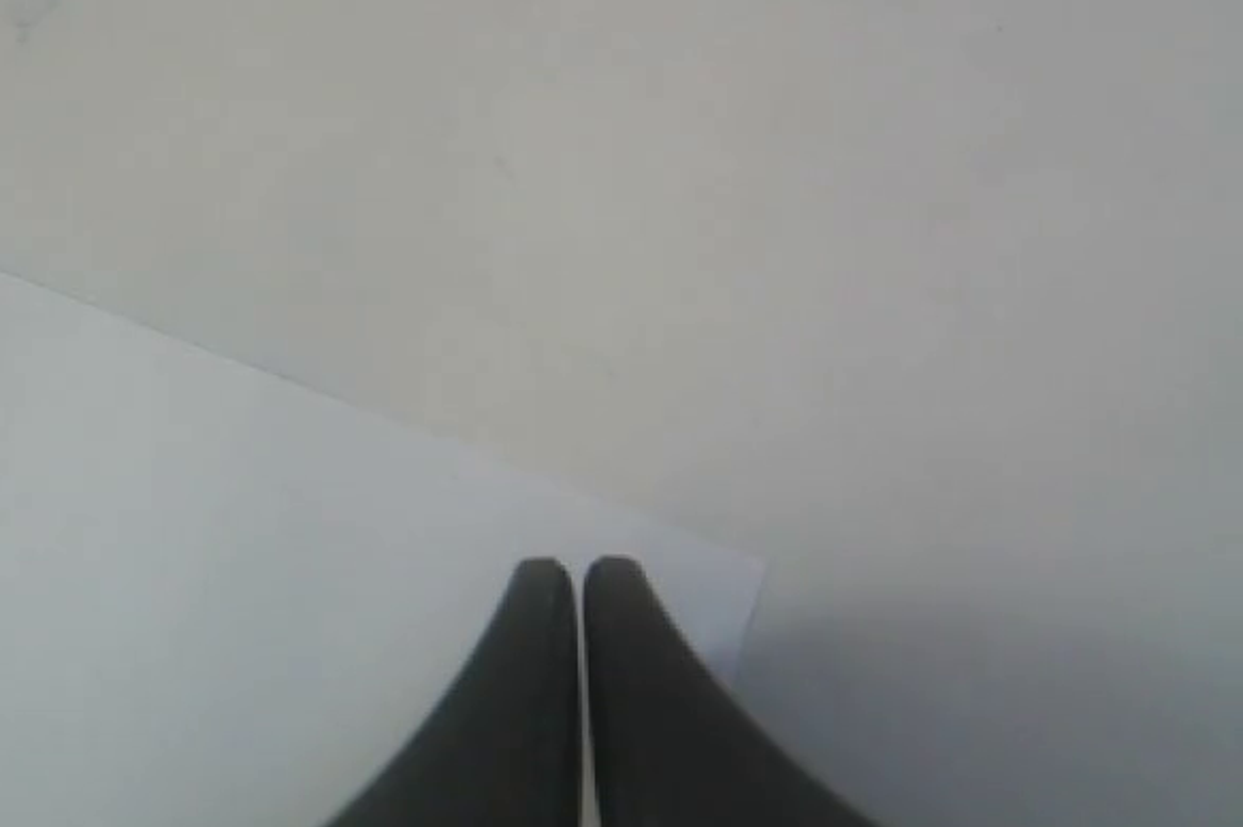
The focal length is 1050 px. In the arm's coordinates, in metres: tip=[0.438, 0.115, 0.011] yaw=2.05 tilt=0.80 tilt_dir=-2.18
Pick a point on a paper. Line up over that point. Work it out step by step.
Paper: at (184, 587)
Spot straight below the gripper: (614, 664)
Error right in the picture ≈ -0.073 m
Error up in the picture ≈ 0.013 m
Picture right, in the arm's axes = (cos(yaw), sin(yaw)) = (cos(2.05), sin(2.05)) = (-0.461, 0.887)
Picture up, in the arm's axes = (-sin(yaw), cos(yaw)) = (-0.887, -0.461)
Move = error right * picture right + error up * picture up = -0.073 * (-0.461, 0.887) + 0.013 * (-0.887, -0.461) = (0.022, -0.071) m
Goal = tip + move = (0.438, 0.115) + (0.022, -0.071) = (0.460, 0.044) m
Length of the move = sqrt(0.022^2 + (-0.071)^2) = 0.074 m
Already lined up (within 0.02 m)? 0.074 >= 0.02, so no
